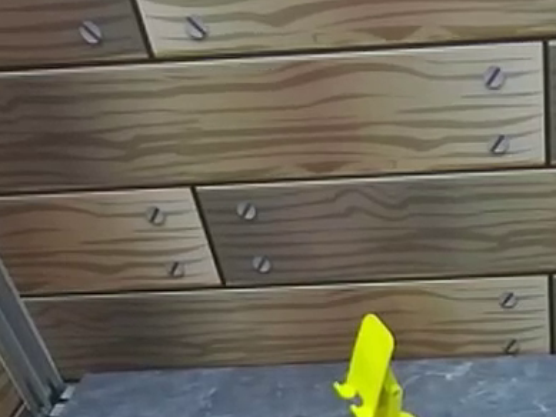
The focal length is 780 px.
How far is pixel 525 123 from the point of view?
0.709 metres

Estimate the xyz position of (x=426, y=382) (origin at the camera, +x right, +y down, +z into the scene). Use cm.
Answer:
(15.6, 19.0, 83.1)

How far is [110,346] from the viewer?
3.169 feet

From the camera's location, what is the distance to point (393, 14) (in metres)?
0.694

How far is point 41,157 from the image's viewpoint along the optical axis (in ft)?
2.820

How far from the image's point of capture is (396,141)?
0.750 m

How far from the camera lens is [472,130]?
0.725 m

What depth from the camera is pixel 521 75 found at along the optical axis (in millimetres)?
686

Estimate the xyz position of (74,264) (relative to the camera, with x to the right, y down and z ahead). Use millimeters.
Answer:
(-212, 64, 926)

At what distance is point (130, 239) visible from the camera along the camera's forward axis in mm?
885

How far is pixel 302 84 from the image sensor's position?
750 millimetres
